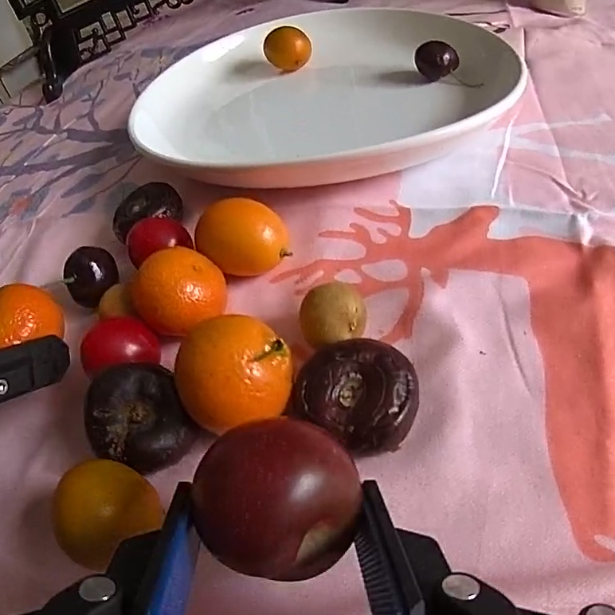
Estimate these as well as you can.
**Question:** which way should the orange-yellow fruit near (103, 508) move sideways to be horizontally centered in the image? one word please.
Options: right | left
**Answer:** right

**Question:** How must the orange-yellow fruit near (103, 508) translate in the camera frame (left/right, up/down, forward/back) to arrive where the dark red plum near (276, 499) is?
Options: 5 cm to the right, 1 cm up, 3 cm back | 5 cm to the left, 1 cm up, 3 cm back
**Answer:** 5 cm to the right, 1 cm up, 3 cm back

**Question:** Given a 8 cm finger opening, is the dark red plum narrow enough?
Options: No | Yes
**Answer:** Yes

